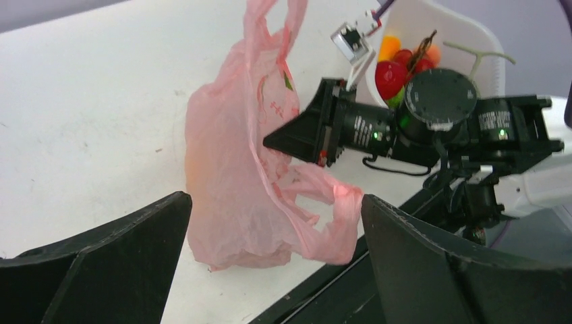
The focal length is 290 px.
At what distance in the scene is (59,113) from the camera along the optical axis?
0.527 m

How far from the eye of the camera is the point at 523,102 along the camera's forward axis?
28.2 centimetres

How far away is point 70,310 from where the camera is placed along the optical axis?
68 millimetres

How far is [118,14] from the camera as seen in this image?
2.031ft

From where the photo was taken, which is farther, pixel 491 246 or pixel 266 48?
pixel 491 246

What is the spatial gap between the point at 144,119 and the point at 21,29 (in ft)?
0.987

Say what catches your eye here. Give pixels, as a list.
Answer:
- bag (236, 175)
- film (197, 162)

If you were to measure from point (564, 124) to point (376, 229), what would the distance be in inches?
11.09

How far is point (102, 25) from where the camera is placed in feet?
1.978

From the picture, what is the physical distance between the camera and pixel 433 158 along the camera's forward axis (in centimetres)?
30.4

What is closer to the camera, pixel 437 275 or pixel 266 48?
pixel 437 275

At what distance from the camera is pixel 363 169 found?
62.9cm

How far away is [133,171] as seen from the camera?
1.715ft

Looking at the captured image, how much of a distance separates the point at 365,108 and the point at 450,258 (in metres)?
0.266

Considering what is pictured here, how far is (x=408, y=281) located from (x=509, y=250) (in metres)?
0.732

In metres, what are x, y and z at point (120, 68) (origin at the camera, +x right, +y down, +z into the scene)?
(-0.329, -0.195, 0.581)

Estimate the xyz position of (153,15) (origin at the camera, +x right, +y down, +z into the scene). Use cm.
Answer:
(-28.8, -33.0, 63.6)

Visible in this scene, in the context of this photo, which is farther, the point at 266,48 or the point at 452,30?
the point at 452,30
